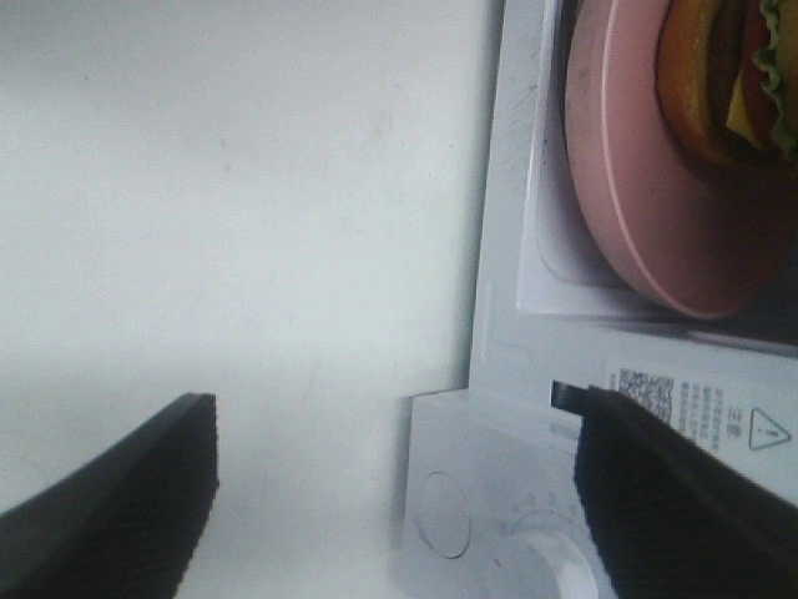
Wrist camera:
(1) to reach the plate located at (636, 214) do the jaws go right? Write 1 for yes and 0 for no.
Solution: 1
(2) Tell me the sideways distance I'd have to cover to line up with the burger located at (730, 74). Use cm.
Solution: 16.8 to the right
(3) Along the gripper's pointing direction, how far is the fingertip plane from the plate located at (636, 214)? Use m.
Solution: 0.201
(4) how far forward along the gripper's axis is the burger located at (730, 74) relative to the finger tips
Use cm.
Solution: 22.0
